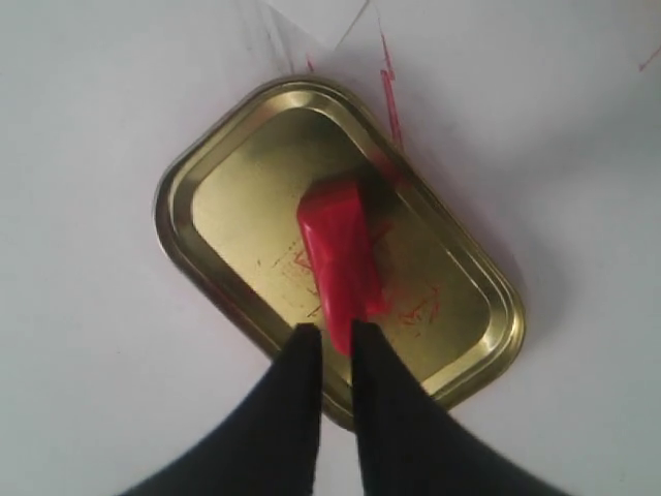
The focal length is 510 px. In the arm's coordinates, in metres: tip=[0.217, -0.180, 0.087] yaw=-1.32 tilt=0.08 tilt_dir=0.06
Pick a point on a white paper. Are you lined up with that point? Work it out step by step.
White paper: pixel (326, 20)
Spot straight below the gripper: (332, 283)
Error right in the image ~ -0.002 m
Error up in the image ~ 0.081 m
Image right, in the arm's axes = (cos(yaw), sin(yaw)) = (cos(-1.32), sin(-1.32)) = (0.248, -0.969)
Image up, in the arm's axes = (-sin(yaw), cos(yaw)) = (0.969, 0.248)
Move = error right * image right + error up * image up = -0.002 * (0.248, -0.969) + 0.081 * (0.969, 0.248) = (0.078, 0.022) m
Goal = tip + move = (0.217, -0.180) + (0.078, 0.022) = (0.295, -0.158) m
Length of the move = sqrt(0.078**2 + 0.022**2) = 0.081 m
Lined up (within 0.02 m)? 0.081 >= 0.02, so no
